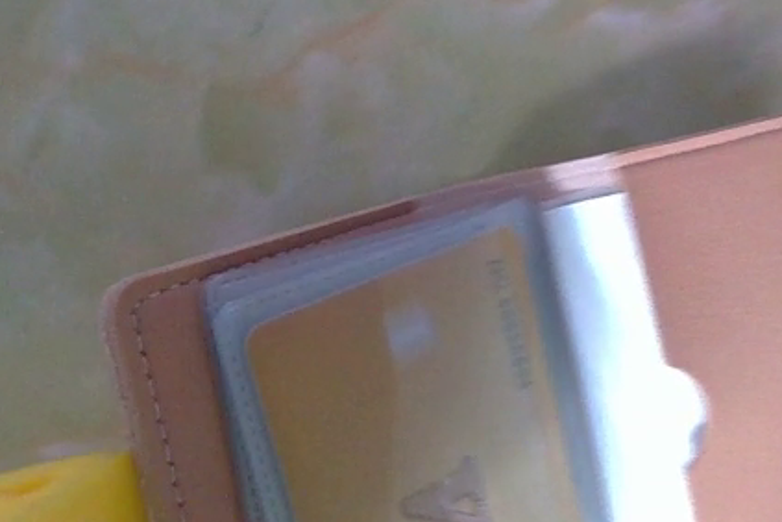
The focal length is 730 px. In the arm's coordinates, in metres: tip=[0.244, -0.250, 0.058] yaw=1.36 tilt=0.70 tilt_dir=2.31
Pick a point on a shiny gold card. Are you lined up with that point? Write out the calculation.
Shiny gold card: pixel (407, 459)
Going straight down, the gripper lands at: (465, 421)
Offset right in the picture: about -0.009 m
Offset up in the picture: about -0.005 m
Picture right, in the arm's axes = (cos(yaw), sin(yaw)) = (cos(1.36), sin(1.36)) = (0.209, 0.978)
Picture up, in the arm's axes = (-sin(yaw), cos(yaw)) = (-0.978, 0.209)
Move = offset right * picture right + offset up * picture up = -0.009 * (0.209, 0.978) + (-0.005) * (-0.978, 0.209) = (0.003, -0.010) m
New position = tip + move = (0.244, -0.250) + (0.003, -0.010) = (0.247, -0.260) m
Distance to move = sqrt(0.003^2 + (-0.010)^2) = 0.010 m
Lined up (within 0.02 m)? 0.010 < 0.02, so yes
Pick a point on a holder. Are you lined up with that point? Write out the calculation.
Holder: pixel (777, 330)
Going straight down, the gripper lands at: (465, 421)
Offset right in the picture: about 0.052 m
Offset up in the picture: about 0.012 m
Picture right, in the arm's axes = (cos(yaw), sin(yaw)) = (cos(1.36), sin(1.36)) = (0.209, 0.978)
Picture up, in the arm's axes = (-sin(yaw), cos(yaw)) = (-0.978, 0.209)
Move = offset right * picture right + offset up * picture up = 0.052 * (0.209, 0.978) + 0.012 * (-0.978, 0.209) = (-0.001, 0.053) m
New position = tip + move = (0.244, -0.250) + (-0.001, 0.053) = (0.243, -0.197) m
Distance to move = sqrt((-0.001)^2 + 0.053^2) = 0.053 m
Lined up (within 0.02 m)? 0.053 >= 0.02, so no
